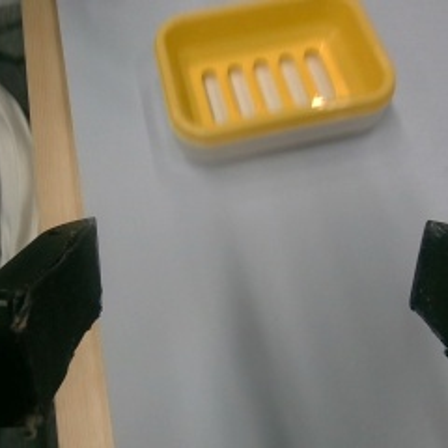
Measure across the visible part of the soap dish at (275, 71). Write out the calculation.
Physical size ≈ 12.9 cm
Opposite edges: (164, 94), (384, 52)
Size in pixels = √((384 - 164)² + (94 - 52)²) = 224 px
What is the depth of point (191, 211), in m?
0.239
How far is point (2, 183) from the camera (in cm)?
28.6
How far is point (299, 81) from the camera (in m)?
0.263
